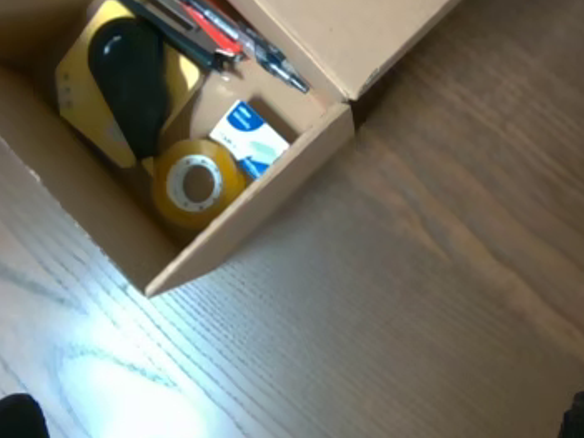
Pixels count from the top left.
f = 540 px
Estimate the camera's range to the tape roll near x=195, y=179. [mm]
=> around 339mm
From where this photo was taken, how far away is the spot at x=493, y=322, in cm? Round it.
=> around 33cm
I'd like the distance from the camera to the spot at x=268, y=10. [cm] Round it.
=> around 25cm
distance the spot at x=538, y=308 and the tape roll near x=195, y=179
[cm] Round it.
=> around 23cm
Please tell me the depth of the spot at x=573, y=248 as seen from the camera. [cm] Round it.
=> around 32cm
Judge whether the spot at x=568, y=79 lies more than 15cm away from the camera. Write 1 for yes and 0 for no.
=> 1
